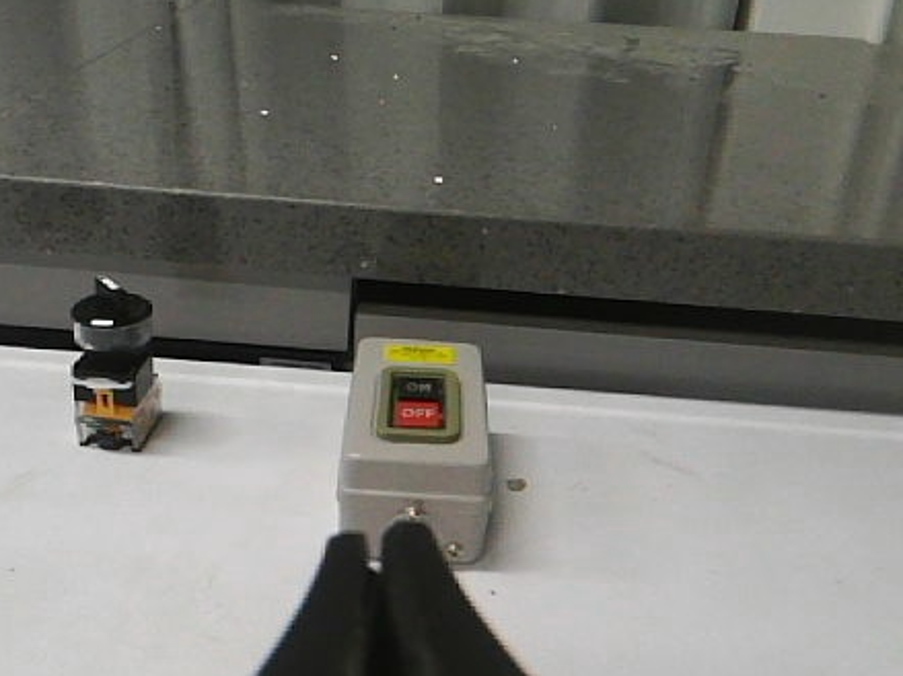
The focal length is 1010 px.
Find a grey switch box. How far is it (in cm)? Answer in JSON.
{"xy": [414, 455], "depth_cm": 37.8}
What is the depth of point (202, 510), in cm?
42.1
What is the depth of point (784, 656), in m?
0.362
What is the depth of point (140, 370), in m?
0.445
